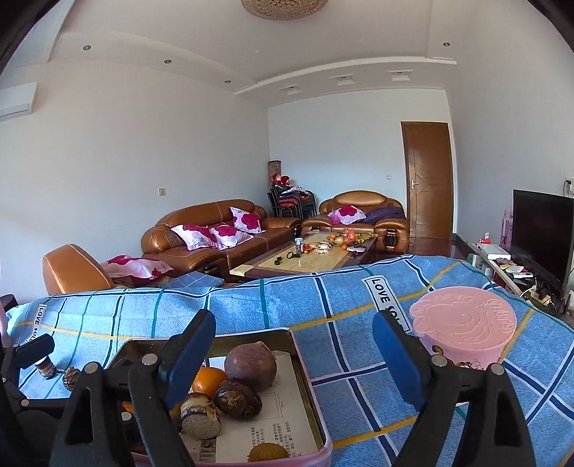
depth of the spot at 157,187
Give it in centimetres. 238.6
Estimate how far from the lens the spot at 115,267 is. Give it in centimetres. 112.6
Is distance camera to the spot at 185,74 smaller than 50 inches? no
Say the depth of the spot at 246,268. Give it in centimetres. 152.5
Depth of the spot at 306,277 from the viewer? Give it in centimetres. 31.6
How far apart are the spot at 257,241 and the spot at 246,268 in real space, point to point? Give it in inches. 43.5
